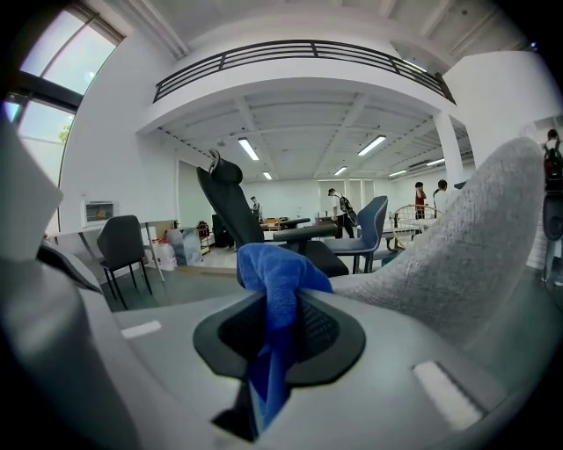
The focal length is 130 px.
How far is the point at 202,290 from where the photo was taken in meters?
1.178

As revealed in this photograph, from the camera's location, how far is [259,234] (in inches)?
33.86

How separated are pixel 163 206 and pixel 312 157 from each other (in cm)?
454.5

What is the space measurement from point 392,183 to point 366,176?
3.908ft

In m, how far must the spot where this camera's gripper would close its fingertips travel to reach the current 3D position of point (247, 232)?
0.586

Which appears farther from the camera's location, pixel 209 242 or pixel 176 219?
pixel 209 242

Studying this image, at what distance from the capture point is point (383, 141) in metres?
2.822

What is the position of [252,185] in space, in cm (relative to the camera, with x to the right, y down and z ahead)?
(-134.4, -154.2, 536.7)

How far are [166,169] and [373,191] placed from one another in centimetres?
660.6

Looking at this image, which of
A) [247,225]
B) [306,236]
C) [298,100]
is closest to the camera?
[306,236]

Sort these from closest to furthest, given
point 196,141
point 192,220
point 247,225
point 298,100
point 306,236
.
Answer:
point 306,236
point 247,225
point 298,100
point 196,141
point 192,220

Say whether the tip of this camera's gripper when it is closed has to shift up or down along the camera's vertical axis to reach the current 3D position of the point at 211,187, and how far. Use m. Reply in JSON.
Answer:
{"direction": "up", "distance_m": 0.212}

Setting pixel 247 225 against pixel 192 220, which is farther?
pixel 192 220

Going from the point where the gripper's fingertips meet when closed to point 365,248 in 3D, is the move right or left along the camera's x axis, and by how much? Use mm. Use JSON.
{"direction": "right", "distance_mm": 607}

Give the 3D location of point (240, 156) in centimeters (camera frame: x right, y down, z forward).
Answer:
(-139.5, -211.1, 389.0)

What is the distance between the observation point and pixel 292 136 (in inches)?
114.95

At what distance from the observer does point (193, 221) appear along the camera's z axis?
3.363 meters

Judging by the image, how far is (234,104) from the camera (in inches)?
65.45

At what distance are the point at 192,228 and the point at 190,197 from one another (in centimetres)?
134.2

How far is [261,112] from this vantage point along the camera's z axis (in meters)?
1.986

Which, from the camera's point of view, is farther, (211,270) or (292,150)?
(292,150)

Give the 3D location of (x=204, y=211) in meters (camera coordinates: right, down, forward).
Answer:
(-2.574, -0.364, 3.913)

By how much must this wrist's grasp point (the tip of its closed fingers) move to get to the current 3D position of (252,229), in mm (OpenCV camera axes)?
(-178, -11, 645)

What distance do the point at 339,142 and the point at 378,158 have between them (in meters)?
2.183

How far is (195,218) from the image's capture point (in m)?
3.473

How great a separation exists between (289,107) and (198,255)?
3461 mm

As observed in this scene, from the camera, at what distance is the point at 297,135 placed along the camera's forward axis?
2.873 metres
